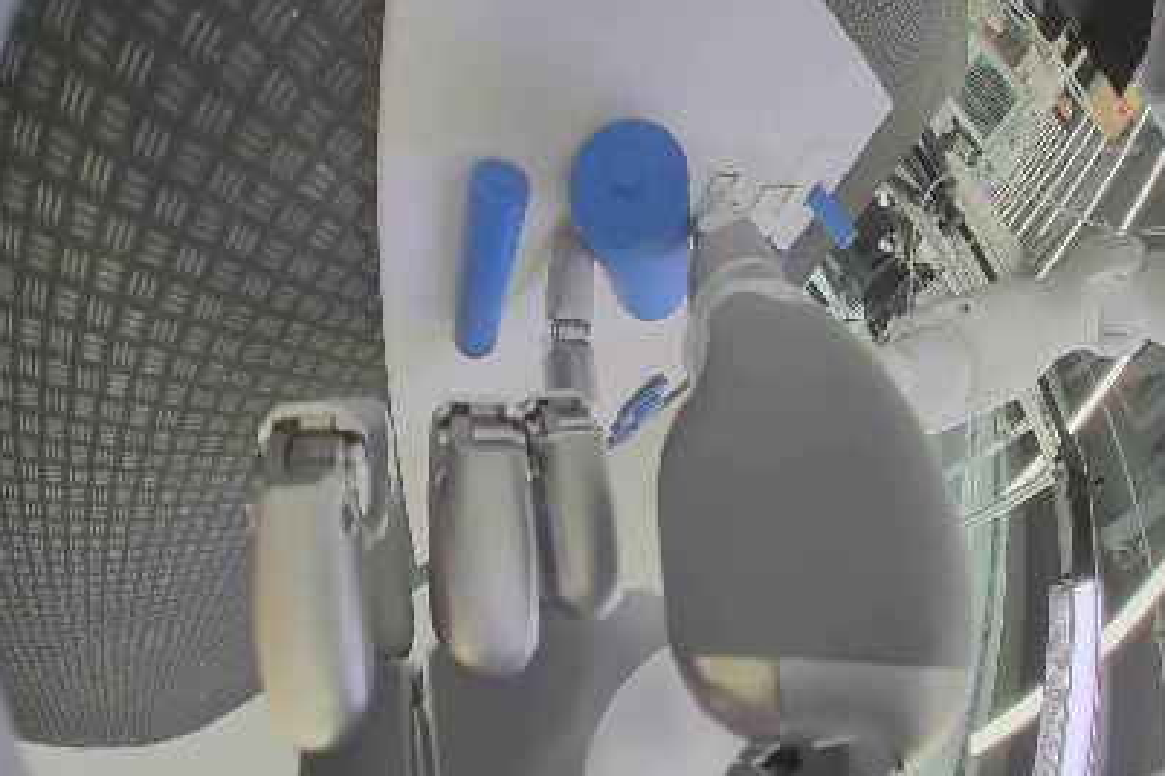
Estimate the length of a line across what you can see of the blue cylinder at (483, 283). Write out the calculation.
True span ≈ 5.6 cm
Opposite edges: (471, 357), (504, 160)
Span in the image = √((504 - 471)² + (357 - 160)²) = 200 px
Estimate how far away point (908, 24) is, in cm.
19.0
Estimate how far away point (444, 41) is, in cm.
6.9
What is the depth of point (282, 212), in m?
0.07
